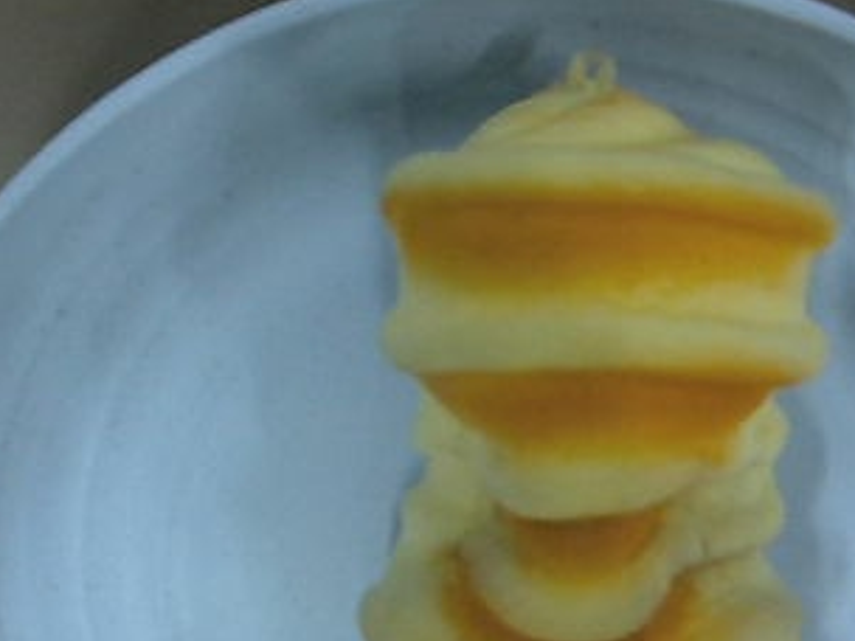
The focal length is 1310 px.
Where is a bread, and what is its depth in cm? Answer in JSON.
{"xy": [611, 434], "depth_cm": 15.6}
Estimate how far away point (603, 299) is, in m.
0.155
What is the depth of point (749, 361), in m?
0.157
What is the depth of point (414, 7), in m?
0.167
